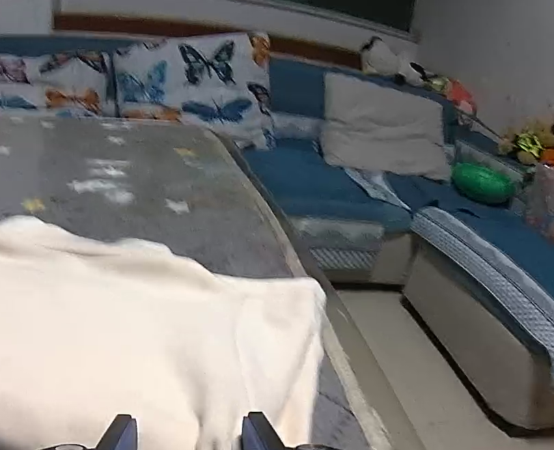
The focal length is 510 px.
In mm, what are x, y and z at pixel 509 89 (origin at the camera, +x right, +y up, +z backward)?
(1154, 688, -2256)

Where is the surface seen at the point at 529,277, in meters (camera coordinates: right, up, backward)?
(0.722, -0.120, -1.311)

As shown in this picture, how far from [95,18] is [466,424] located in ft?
7.010

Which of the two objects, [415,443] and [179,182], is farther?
[179,182]

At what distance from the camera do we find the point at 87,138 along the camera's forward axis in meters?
0.570

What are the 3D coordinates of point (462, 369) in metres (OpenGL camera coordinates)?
(0.571, -0.408, -1.421)

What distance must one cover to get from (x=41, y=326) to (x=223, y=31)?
96.67 inches

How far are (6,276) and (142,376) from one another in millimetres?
108

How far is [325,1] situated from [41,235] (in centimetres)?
293.4

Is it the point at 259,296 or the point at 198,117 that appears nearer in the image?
the point at 259,296

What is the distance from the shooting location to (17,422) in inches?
6.02

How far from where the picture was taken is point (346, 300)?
1.694m

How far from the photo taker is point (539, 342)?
1.138 meters

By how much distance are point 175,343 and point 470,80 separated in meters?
2.700

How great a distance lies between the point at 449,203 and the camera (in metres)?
1.766

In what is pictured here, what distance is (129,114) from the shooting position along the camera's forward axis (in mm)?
1835

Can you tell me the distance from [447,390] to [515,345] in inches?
10.02

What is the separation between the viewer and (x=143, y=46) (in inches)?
72.20

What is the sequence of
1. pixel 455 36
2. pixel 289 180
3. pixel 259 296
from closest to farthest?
pixel 259 296
pixel 289 180
pixel 455 36

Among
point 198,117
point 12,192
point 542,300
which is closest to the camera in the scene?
point 12,192

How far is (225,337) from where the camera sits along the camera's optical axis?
0.219 m

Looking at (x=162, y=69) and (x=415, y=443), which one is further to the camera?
(x=162, y=69)

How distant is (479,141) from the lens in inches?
88.56
